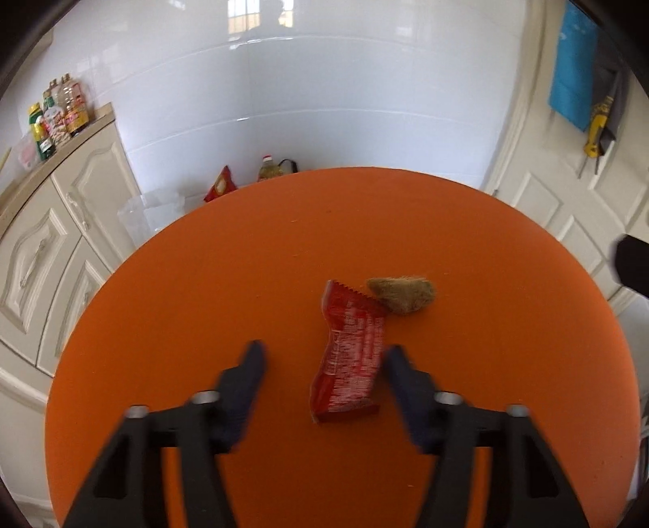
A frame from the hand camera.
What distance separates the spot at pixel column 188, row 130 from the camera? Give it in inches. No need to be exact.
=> Roughly 28 inches.
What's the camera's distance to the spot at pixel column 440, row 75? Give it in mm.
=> Roughly 689 millimeters.
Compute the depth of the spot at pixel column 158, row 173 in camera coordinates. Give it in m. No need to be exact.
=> Roughly 0.81 meters.
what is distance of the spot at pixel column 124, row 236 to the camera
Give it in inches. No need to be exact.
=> Roughly 30 inches.
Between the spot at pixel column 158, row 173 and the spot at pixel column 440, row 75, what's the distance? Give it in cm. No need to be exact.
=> Roughly 119 centimeters.
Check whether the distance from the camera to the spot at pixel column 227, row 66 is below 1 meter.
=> Yes.
